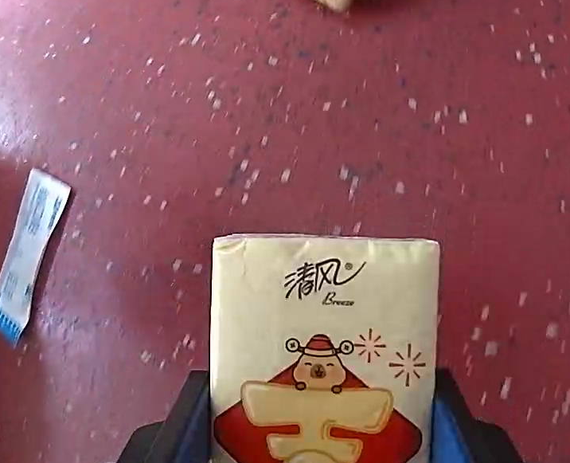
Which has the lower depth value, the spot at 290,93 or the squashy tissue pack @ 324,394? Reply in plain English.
the squashy tissue pack @ 324,394

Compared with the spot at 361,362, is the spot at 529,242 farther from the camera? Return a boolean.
true

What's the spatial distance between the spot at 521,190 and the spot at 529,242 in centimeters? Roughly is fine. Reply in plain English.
Around 2cm, point to point.

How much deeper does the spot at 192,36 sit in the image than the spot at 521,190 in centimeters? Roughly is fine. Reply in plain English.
Looks like 5cm.

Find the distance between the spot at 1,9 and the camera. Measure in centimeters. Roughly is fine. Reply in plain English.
It's roughly 26cm from the lens.

